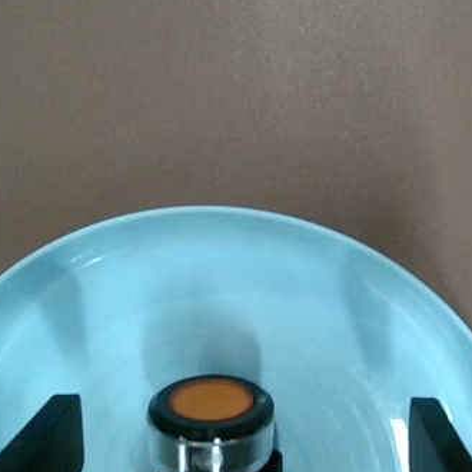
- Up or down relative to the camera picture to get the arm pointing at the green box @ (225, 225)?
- No green box in view
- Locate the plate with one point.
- (249, 276)
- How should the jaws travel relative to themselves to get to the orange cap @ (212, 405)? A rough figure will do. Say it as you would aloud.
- One centimetre left; one centimetre up; one centimetre back
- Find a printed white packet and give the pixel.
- No printed white packet visible
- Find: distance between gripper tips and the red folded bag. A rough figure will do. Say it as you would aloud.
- Red folded bag not visible
